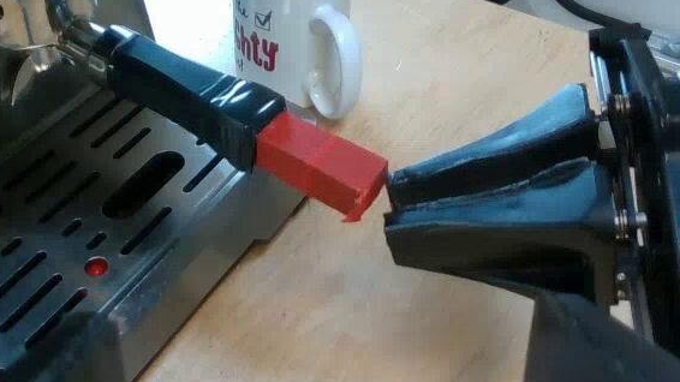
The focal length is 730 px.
When the drip tray located at x=31, y=250 and the white mug located at x=293, y=10 are compared by camera distance, the farther is the white mug.
At full length, the red block located at x=320, y=163 measures close to 0.048 metres.
The red block located at x=320, y=163 is approximately 0.025 metres in width.
